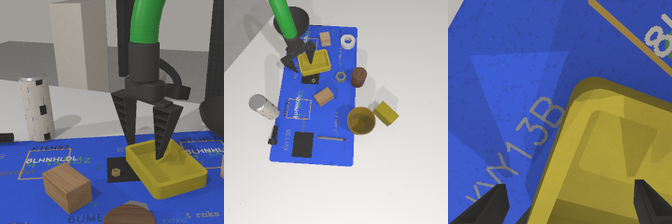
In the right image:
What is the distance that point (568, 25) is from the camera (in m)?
0.083

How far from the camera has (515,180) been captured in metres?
0.114

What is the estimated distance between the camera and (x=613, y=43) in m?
0.084

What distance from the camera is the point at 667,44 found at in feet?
0.267

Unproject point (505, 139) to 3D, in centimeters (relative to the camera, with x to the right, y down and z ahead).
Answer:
(-2.7, 1.4, 10.6)

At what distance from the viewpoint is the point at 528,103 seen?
0.098 m

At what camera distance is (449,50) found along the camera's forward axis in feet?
0.303

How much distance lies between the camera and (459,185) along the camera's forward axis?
0.388 feet

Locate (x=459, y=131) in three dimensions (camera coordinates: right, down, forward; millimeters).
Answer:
(-48, 9, 106)

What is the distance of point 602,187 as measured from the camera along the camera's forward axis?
108 mm

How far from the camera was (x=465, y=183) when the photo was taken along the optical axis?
0.385ft

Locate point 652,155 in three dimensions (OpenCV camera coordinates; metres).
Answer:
(0.048, 0.023, 0.098)
